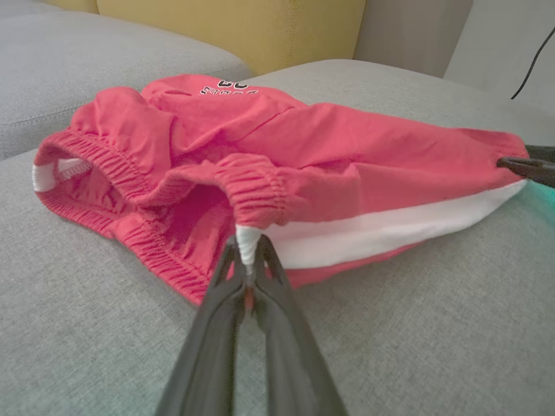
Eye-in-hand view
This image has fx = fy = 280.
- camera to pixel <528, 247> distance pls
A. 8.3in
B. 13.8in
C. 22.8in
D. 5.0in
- A
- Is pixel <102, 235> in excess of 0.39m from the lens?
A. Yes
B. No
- B
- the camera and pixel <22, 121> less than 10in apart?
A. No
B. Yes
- A
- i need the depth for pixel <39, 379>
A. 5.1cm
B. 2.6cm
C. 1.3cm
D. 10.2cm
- D
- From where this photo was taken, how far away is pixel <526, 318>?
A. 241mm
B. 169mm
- B
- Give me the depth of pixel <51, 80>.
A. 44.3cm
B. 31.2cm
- A
